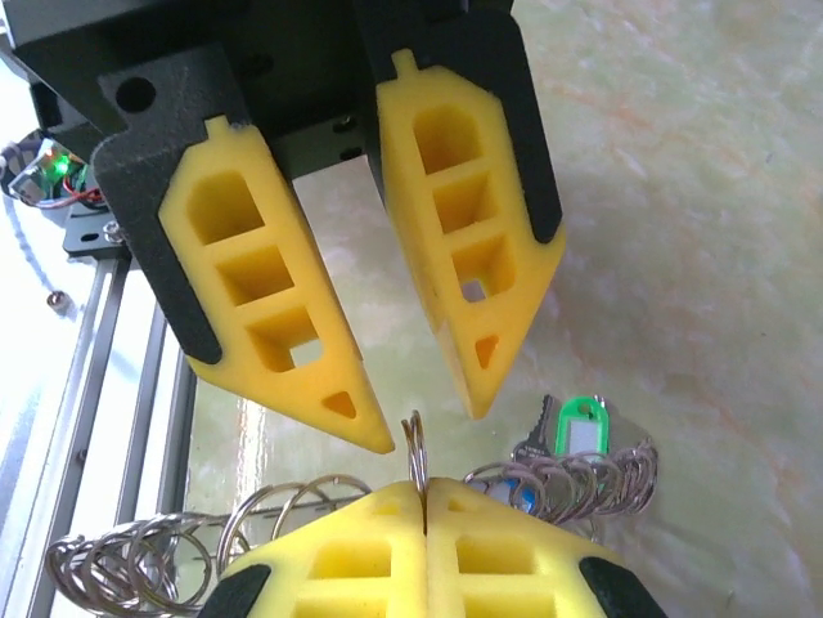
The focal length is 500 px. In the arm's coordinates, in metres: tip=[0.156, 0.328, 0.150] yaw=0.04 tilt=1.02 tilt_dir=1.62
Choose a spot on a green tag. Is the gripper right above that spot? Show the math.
Green tag: at (584, 417)
Going straight down, the gripper lands at: (433, 579)
Gap right in the image ≈ 0.073 m
Gap up in the image ≈ 0.064 m
Image right, in the arm's axes = (cos(yaw), sin(yaw)) = (cos(0.04), sin(0.04)) = (0.999, 0.040)
Image up, in the arm's axes = (-sin(yaw), cos(yaw)) = (-0.040, 0.999)
Move = gap right × image right + gap up × image up = 0.073 × (0.999, 0.040) + 0.064 × (-0.040, 0.999) = (0.070, 0.067) m
Goal = tip + move = (0.156, 0.328) + (0.070, 0.067) = (0.226, 0.395) m
Distance to move = √(0.070² + 0.067²) = 0.097 m
Lined up (within 0.02 m)? 0.097 ≥ 0.02, so no
